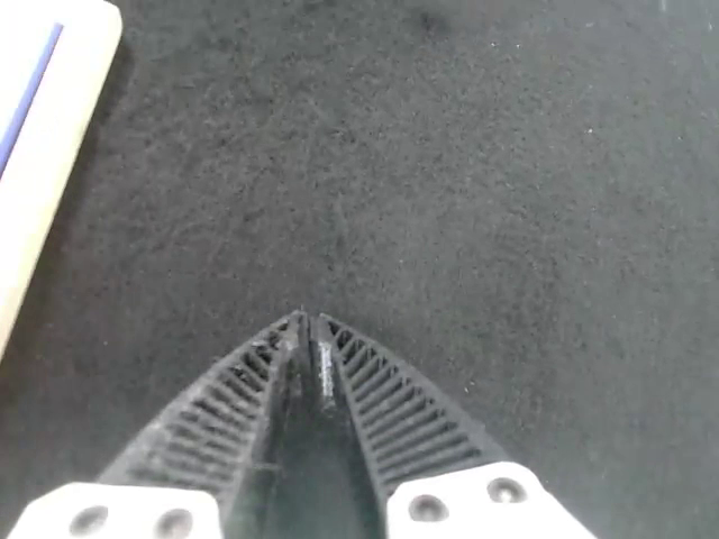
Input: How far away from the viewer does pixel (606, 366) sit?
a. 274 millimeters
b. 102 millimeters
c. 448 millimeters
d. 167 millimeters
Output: d
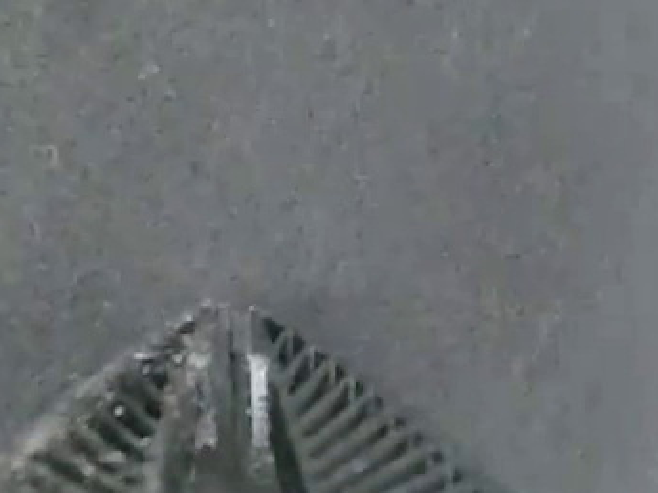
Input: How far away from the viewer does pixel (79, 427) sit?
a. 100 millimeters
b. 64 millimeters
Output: a
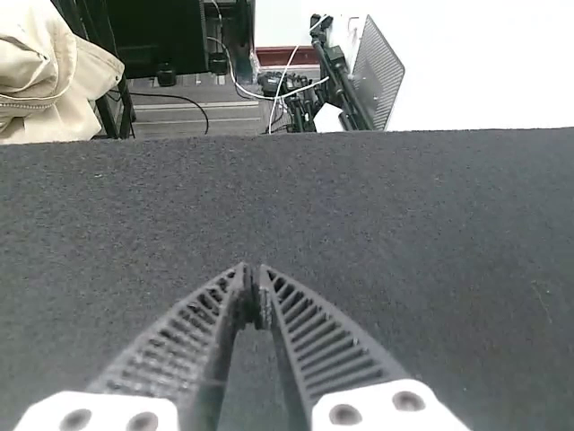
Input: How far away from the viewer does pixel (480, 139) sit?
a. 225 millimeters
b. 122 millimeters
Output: a
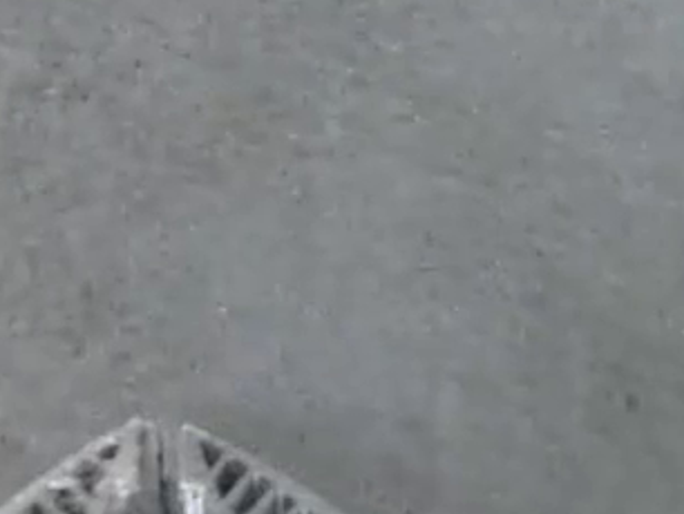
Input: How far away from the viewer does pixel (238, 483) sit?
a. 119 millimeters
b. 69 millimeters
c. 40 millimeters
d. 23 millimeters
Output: a
